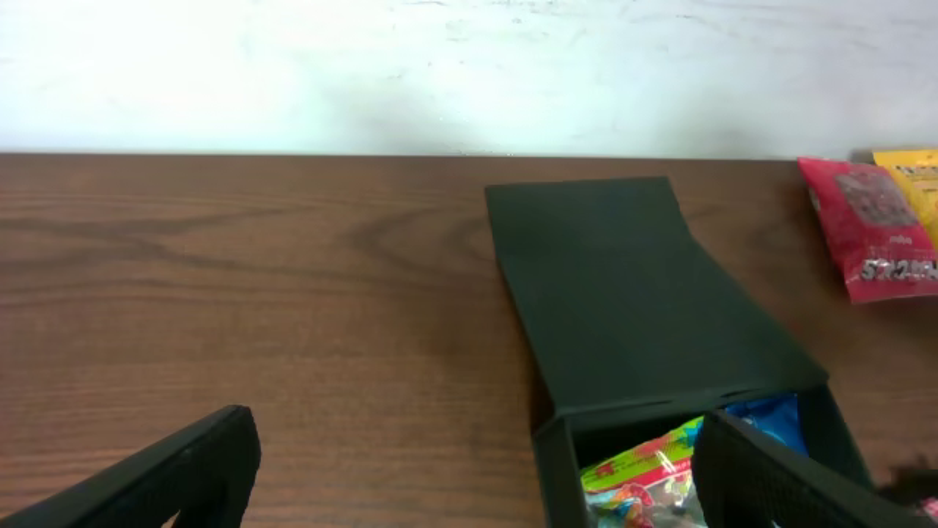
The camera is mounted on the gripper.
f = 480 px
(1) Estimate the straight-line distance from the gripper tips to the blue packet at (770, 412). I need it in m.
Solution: about 0.343m
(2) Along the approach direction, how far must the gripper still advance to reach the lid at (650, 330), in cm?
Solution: about 23.2cm
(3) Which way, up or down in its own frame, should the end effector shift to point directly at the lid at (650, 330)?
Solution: down
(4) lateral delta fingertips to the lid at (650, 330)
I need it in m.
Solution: 0.135m right
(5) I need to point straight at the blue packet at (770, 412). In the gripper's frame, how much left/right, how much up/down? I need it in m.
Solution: 0.219m right / 0.179m down
